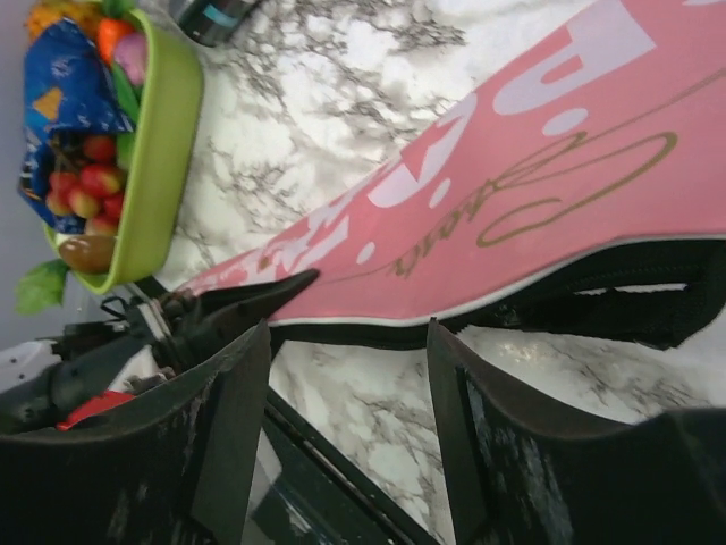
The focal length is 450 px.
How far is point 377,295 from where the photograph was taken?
0.232 m

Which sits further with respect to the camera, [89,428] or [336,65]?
[336,65]

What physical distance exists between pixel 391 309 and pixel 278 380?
1.012 feet

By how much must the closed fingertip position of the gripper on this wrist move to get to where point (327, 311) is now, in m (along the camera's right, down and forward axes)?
(-0.015, 0.000, 0.090)

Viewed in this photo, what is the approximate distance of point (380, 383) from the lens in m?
0.401

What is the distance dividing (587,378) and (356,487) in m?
0.243

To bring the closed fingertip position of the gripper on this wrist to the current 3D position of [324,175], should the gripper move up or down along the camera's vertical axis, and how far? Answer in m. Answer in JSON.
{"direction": "up", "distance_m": 0.116}

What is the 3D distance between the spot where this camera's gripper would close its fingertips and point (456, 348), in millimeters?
43

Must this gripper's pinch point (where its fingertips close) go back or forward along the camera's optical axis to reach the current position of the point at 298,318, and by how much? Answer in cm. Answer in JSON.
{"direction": "forward", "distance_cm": 9.7}

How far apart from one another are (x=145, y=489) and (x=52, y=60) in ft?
2.052

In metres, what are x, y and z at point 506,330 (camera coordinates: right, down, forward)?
(0.104, 0.042, 0.330)

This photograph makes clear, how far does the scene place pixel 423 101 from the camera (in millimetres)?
366

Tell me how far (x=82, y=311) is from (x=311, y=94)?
0.617 metres

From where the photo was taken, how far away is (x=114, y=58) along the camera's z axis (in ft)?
1.599

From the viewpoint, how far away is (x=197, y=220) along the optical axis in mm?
570

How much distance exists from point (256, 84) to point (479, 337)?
0.364 m

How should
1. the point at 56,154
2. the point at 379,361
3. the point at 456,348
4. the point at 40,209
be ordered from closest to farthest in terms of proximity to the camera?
the point at 456,348 → the point at 379,361 → the point at 56,154 → the point at 40,209

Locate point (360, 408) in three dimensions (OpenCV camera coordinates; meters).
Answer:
(-0.005, 0.125, 0.417)

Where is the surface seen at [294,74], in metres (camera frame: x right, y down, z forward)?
(-0.074, -0.206, 0.456)

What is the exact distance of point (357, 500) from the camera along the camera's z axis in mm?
424

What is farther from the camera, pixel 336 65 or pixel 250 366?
pixel 336 65

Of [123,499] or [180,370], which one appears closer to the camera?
[123,499]

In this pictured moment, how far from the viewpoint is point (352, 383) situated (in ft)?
1.383

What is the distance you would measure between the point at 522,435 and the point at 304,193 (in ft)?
1.358

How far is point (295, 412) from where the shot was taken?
1.546 feet

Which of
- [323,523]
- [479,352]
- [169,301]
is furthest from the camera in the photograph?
[323,523]

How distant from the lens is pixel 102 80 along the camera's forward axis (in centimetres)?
51.0
